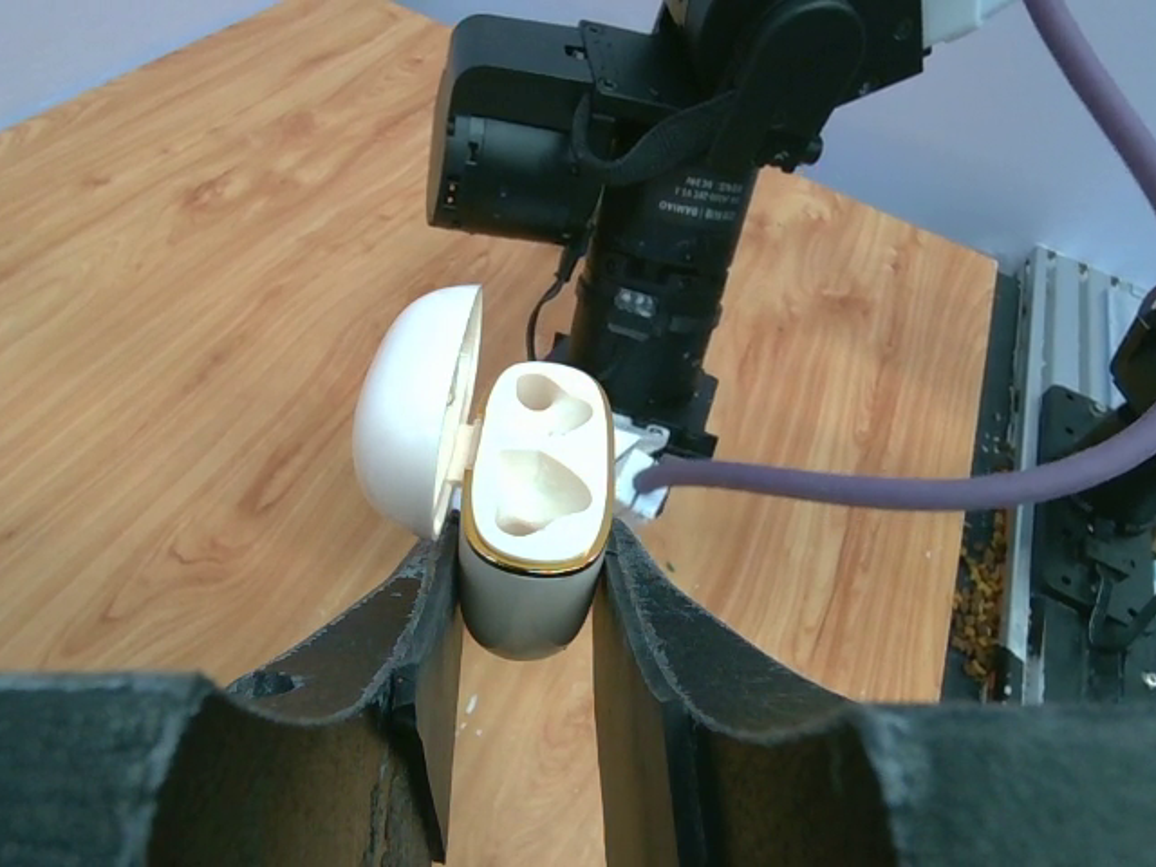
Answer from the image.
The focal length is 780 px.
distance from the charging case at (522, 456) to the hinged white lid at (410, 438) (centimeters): 2.0
